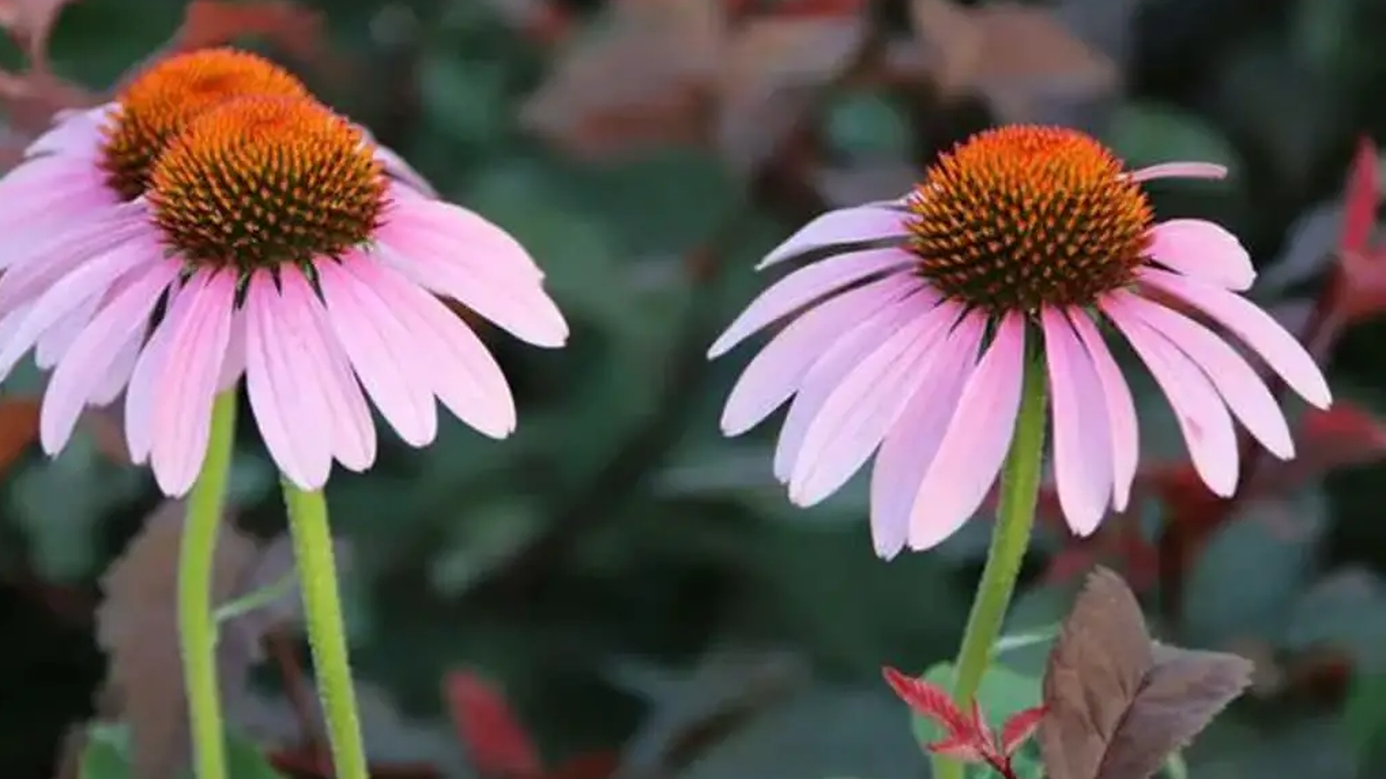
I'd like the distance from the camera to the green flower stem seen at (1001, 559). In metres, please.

around 0.440 m

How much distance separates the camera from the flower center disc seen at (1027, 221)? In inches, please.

around 17.7 in

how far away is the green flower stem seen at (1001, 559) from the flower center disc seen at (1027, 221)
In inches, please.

around 1.9 in

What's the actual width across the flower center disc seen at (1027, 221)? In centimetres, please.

around 3.5 cm

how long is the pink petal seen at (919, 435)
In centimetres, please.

around 3.5 cm

